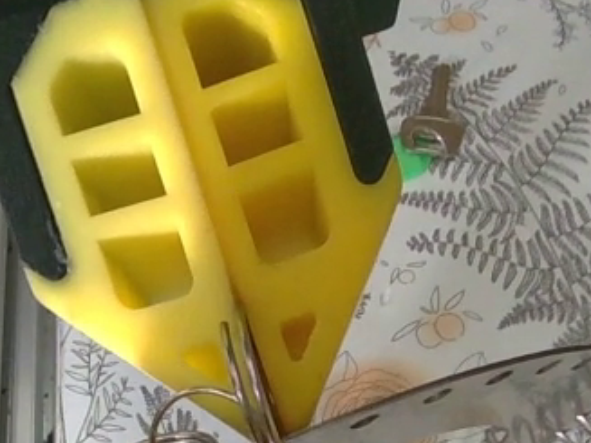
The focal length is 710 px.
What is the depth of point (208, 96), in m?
0.091
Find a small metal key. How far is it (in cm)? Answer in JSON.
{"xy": [429, 132], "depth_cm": 29.1}
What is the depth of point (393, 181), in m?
0.092
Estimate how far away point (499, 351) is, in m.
0.243
